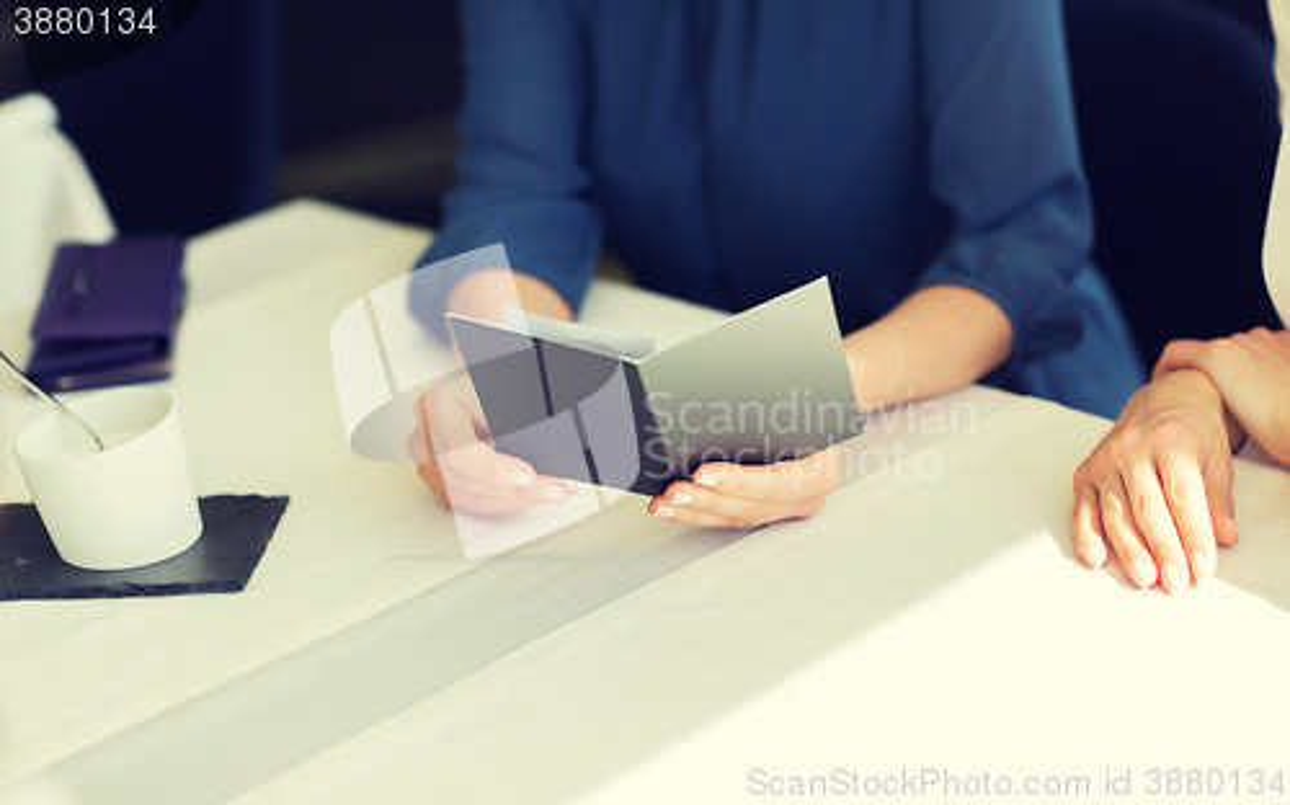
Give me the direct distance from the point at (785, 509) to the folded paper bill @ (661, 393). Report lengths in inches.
4.1in
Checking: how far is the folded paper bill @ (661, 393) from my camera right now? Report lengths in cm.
76.8cm
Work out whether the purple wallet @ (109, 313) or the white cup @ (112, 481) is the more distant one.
The purple wallet
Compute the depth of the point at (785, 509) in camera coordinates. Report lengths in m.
0.832m
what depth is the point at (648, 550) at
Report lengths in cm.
83.5cm
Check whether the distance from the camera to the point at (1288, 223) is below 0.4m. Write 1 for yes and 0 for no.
0
